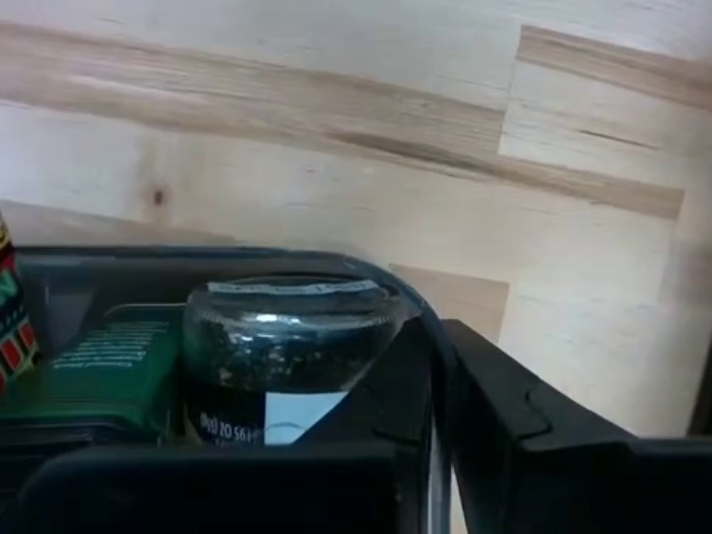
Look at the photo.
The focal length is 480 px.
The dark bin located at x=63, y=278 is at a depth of 167 millimetres.
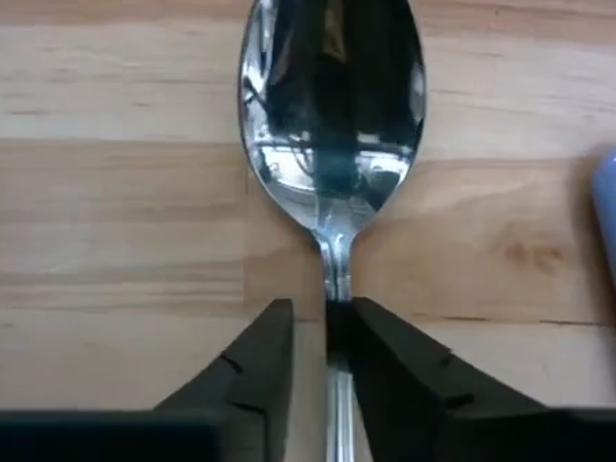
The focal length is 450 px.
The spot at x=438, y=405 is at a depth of 59 millimetres.
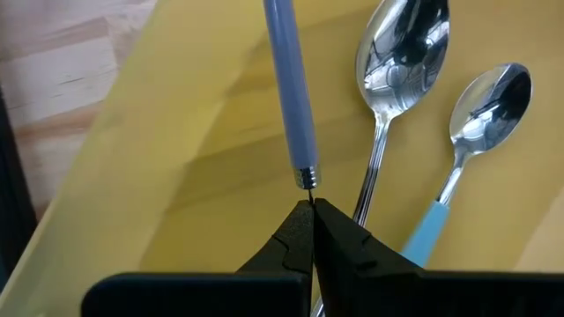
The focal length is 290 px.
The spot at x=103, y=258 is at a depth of 151 millimetres.
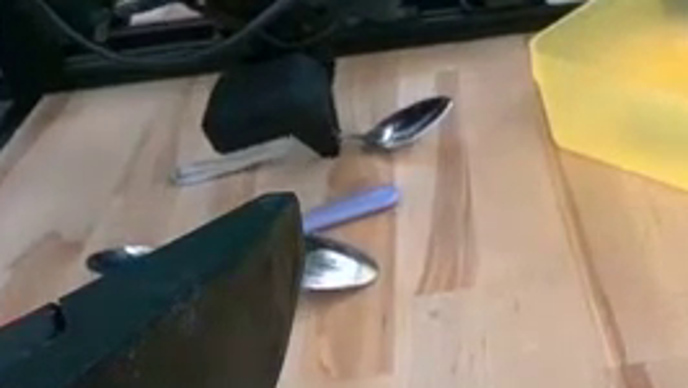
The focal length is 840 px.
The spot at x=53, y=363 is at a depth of 72 millimetres.
